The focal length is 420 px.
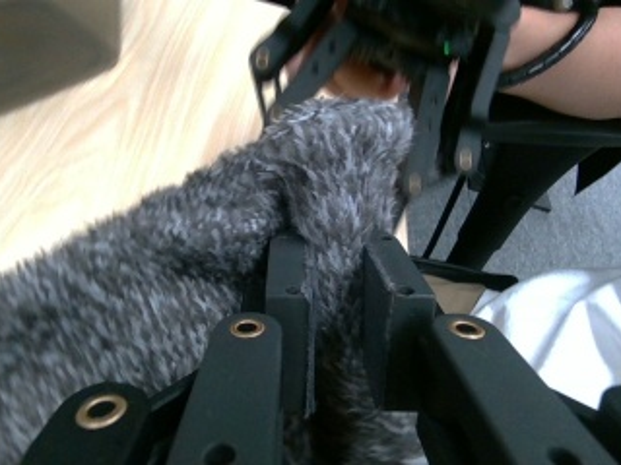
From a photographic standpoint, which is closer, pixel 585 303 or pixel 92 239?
pixel 92 239

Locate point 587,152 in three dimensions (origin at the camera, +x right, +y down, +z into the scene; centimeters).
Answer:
(28.0, -8.2, 43.6)

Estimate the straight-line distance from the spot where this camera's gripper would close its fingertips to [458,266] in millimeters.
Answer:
491

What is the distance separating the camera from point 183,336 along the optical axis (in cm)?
9.2

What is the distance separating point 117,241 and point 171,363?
0.029 metres

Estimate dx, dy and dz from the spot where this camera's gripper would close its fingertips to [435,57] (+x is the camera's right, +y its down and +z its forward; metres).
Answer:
(0.042, -0.073, 0.046)

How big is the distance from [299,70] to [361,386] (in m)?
0.116

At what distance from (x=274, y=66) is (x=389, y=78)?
0.205 feet

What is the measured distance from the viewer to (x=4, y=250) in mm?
234

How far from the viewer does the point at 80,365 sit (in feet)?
0.295

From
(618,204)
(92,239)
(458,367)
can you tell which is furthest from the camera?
(618,204)

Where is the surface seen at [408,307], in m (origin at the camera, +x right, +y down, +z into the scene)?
(0.017, 0.013, 0.076)

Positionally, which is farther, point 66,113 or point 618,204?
point 618,204

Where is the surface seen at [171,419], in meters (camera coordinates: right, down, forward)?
(-0.021, 0.029, 0.064)

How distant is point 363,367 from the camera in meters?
0.092

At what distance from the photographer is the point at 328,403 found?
94 mm

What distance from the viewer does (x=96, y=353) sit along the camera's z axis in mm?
90

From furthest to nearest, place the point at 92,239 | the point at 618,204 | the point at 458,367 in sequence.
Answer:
the point at 618,204 → the point at 92,239 → the point at 458,367

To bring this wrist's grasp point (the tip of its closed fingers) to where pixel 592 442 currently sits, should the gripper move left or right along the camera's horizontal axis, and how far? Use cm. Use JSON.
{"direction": "right", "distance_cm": 2.7}

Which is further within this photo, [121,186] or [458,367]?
[121,186]

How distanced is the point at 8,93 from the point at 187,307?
0.934ft

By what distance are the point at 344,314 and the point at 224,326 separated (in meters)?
0.032

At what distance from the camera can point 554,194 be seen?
1.468 metres

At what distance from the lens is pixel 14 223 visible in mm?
245

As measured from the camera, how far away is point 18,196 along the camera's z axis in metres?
0.255

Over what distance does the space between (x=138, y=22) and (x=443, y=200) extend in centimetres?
110.6

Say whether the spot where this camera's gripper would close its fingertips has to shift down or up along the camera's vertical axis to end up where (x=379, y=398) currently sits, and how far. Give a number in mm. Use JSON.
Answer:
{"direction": "down", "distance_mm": 25}
